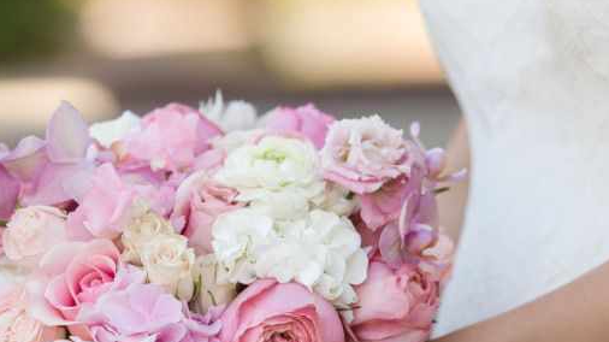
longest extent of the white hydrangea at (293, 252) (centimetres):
8.2
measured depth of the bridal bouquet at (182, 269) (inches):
34.0
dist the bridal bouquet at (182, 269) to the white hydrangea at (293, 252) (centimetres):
6.1
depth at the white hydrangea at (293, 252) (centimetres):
85.1
